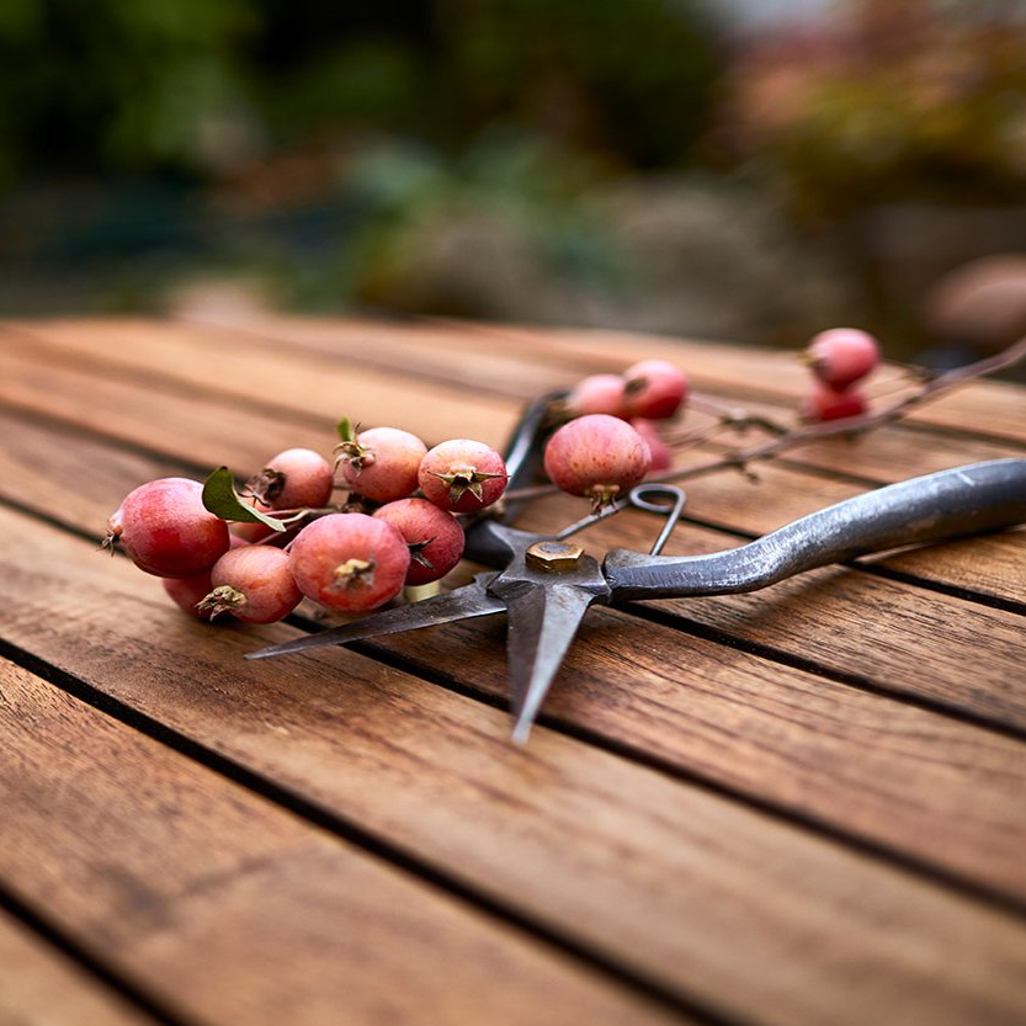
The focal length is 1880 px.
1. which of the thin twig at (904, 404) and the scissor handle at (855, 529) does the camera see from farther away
I think the thin twig.
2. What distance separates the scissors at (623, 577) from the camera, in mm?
Around 356 mm.
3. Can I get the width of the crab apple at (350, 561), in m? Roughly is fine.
I'd put it at 0.02 m.
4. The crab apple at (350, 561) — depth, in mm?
339 mm, roughly.
